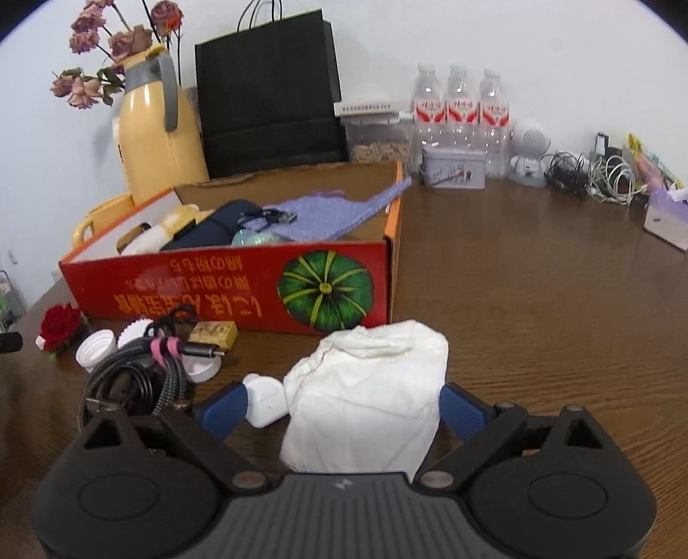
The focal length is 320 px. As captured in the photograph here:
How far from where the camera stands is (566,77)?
1.346 ft

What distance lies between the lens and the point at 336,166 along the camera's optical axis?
1.166ft

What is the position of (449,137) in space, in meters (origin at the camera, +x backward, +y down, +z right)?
(-0.506, -0.316, 0.191)

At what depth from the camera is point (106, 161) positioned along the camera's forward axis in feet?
2.07

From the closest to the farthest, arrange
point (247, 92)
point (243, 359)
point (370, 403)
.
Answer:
point (370, 403)
point (243, 359)
point (247, 92)

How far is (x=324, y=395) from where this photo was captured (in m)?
0.13

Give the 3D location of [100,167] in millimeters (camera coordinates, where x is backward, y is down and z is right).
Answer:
(-641, -402, -692)

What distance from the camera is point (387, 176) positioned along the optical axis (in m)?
0.35

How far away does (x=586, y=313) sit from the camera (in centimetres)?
20.8

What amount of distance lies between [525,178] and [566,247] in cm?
30.7

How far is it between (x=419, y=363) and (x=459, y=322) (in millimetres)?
88

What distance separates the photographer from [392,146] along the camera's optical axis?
1.527 feet

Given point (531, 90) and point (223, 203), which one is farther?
point (531, 90)

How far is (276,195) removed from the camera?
0.39 metres

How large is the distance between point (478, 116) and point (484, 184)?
0.476ft

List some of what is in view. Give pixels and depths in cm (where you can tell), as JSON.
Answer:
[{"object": "crumpled white tissue", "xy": [370, 387], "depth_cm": 13.3}, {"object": "coiled braided cable", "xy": [129, 378]}, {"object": "small white earbud case", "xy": [267, 397], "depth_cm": 14.0}]

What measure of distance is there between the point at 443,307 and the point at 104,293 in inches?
11.64

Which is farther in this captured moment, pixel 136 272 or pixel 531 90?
pixel 531 90
